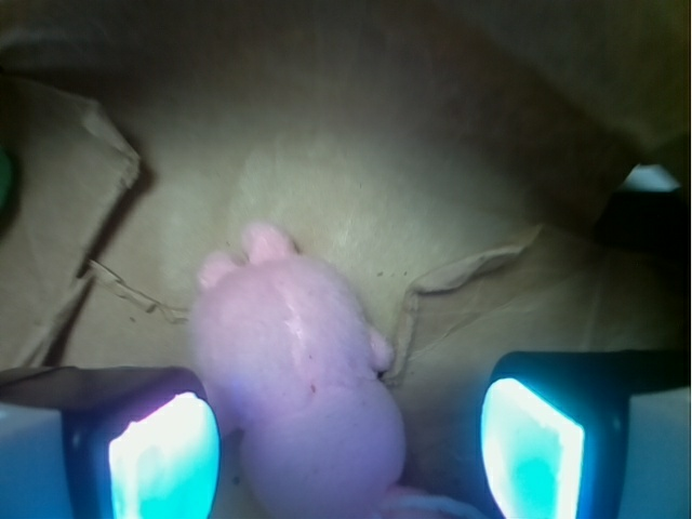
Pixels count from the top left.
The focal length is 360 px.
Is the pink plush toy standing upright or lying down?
Lying down
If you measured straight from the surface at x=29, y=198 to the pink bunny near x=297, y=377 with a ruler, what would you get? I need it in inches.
4.9 inches.
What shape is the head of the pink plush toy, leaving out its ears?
The head is rounded.
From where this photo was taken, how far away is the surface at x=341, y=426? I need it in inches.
2.9 inches.
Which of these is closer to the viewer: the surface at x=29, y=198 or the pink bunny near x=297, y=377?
The pink bunny near x=297, y=377.
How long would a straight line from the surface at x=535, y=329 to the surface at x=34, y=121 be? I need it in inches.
7.4 inches.
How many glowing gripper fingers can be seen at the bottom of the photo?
There are two glowing gripper fingers.
